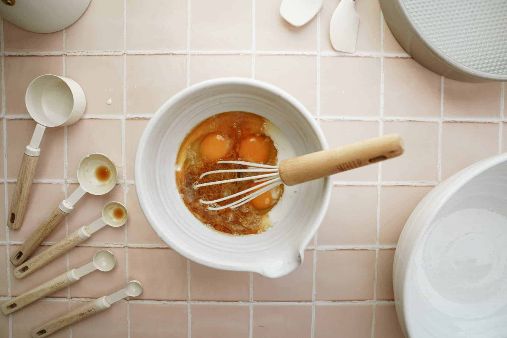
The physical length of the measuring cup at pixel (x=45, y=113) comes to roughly 0.227m.
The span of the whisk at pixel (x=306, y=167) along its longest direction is 0.218m.
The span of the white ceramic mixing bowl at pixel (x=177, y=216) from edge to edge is 0.253m.
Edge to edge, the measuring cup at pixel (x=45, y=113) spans 0.067m.
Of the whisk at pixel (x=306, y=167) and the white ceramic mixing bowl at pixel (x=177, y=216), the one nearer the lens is the whisk.
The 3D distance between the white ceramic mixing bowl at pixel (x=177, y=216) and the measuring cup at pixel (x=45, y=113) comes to 0.245m.
